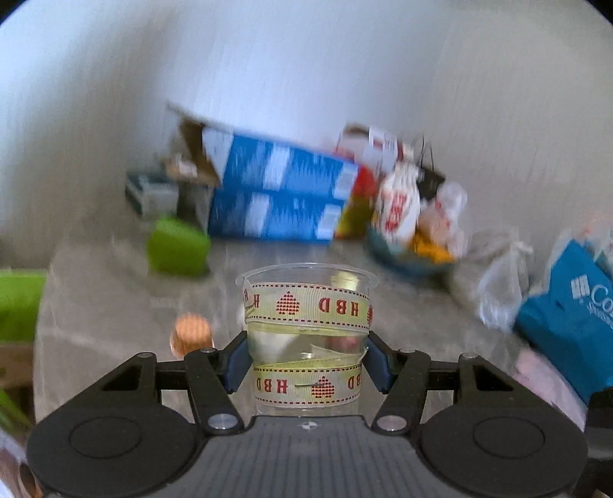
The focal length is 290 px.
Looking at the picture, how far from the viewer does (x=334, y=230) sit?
2.237 feet

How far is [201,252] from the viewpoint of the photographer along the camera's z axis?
38.6 cm

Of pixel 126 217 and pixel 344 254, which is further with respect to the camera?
pixel 344 254

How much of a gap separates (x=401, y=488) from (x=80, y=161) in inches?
29.96

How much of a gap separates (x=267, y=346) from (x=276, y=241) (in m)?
0.49

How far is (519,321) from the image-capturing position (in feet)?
1.77

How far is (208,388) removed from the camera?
75 mm

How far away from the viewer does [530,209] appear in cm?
73.1

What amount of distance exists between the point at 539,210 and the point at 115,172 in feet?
4.10

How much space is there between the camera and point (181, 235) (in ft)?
1.21

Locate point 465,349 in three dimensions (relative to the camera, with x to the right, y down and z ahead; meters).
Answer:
(0.283, 0.138, 0.440)

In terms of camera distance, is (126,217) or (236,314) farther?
(126,217)

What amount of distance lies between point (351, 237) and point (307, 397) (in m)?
0.69

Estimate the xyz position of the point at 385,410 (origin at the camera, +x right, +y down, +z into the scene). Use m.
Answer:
(0.020, 0.035, 0.065)

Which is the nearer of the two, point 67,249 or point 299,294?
point 299,294

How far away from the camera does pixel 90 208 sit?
19.03 inches

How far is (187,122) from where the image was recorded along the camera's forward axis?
1.897 ft

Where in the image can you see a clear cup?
[307,337]
